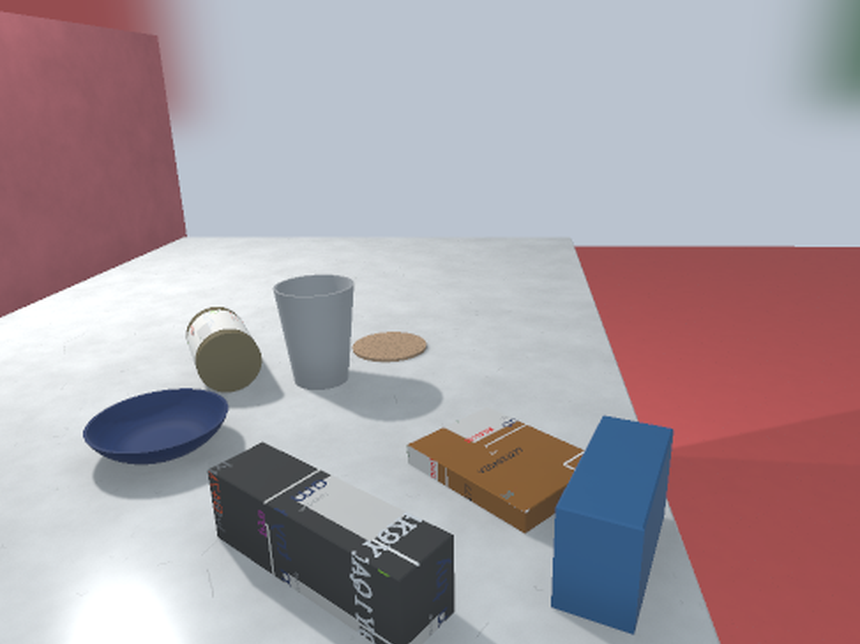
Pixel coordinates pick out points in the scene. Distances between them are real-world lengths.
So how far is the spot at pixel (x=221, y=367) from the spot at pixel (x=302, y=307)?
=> 12 centimeters.
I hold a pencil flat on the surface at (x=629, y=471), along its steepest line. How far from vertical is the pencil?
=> 90 deg.
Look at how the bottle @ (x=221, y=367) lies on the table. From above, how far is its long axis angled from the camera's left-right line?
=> 64 deg.
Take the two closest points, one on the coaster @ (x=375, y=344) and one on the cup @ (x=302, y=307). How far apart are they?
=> 4 centimeters.
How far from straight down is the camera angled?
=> 70 deg.
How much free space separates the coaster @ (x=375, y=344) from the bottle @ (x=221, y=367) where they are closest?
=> 12 centimeters.
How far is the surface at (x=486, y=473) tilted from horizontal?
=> 0 deg.
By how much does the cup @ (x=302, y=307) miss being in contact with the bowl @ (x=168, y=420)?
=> 9 centimeters.
